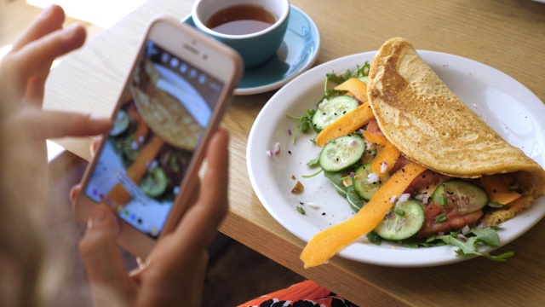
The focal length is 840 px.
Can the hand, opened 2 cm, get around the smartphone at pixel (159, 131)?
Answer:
Nope.
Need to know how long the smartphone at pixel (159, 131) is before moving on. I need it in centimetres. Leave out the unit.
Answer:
13.3
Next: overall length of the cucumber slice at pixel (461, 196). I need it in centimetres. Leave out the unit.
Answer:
4.2
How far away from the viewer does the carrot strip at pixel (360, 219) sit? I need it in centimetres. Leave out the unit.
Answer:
63.4
